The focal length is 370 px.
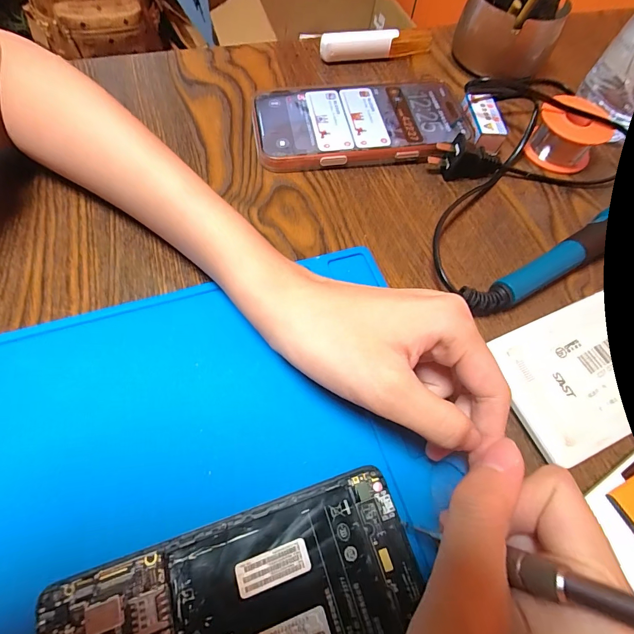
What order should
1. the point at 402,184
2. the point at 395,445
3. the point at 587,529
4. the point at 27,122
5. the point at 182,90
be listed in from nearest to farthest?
the point at 587,529 < the point at 395,445 < the point at 27,122 < the point at 402,184 < the point at 182,90

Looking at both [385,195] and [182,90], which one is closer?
[385,195]

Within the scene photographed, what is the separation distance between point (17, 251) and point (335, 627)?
0.858 ft

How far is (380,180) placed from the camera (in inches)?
10.59

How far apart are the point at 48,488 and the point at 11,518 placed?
0.053 ft

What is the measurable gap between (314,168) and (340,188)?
1.00 inches

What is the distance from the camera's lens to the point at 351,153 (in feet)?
0.877

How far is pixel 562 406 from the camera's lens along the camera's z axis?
0.622ft

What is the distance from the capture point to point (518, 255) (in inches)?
9.78

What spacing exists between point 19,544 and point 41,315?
11.4cm

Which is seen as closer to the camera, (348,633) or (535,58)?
(348,633)

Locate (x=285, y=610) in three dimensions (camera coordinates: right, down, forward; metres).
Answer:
(-0.013, 0.120, 0.149)

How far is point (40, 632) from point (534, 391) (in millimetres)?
239

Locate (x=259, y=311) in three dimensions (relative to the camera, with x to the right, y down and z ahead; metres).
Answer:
(-0.026, -0.003, 0.168)

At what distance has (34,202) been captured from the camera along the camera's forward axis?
0.240 metres

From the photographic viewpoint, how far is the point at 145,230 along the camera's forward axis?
0.235m

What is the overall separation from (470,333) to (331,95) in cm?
24.0

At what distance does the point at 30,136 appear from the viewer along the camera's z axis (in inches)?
8.41

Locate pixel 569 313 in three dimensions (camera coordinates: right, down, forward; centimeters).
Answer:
(14.8, -0.2, 21.4)

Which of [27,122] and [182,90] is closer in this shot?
[27,122]

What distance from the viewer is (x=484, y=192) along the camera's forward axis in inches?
10.70

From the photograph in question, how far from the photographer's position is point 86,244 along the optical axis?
23.0 centimetres

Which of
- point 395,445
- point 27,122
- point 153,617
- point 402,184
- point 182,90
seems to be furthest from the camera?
point 182,90
